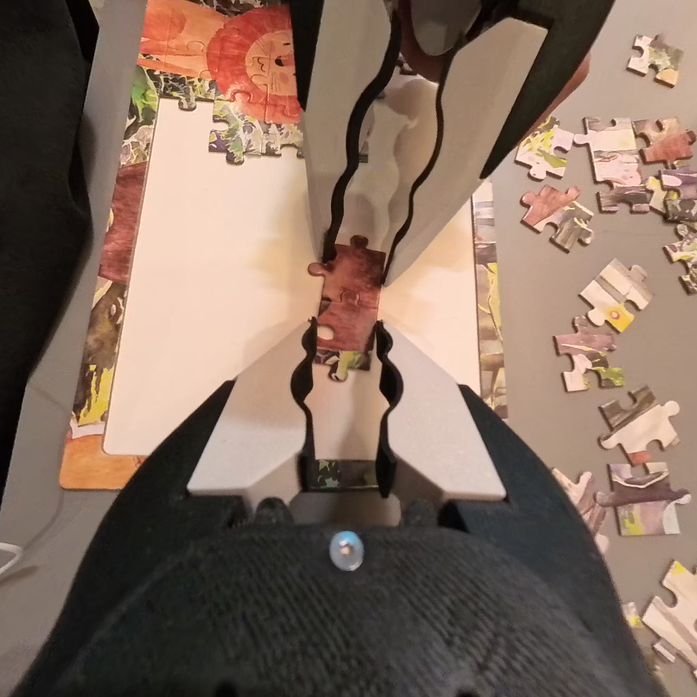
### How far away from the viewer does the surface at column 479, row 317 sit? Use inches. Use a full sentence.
The range from the camera to the surface at column 479, row 317 is 6.4 inches.

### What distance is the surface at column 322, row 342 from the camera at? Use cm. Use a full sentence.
Along the camera's viewing axis, the surface at column 322, row 342 is 15.4 centimetres out.

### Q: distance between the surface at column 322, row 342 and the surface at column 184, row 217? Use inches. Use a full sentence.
The surface at column 322, row 342 and the surface at column 184, row 217 are 4.1 inches apart.

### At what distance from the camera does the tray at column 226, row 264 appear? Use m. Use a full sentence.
Relative to the camera, the tray at column 226, row 264 sits at a depth of 0.158 metres.

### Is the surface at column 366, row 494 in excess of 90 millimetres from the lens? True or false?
true

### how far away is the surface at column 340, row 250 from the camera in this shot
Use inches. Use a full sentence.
Relative to the camera, the surface at column 340, row 250 sits at a depth of 6.5 inches.

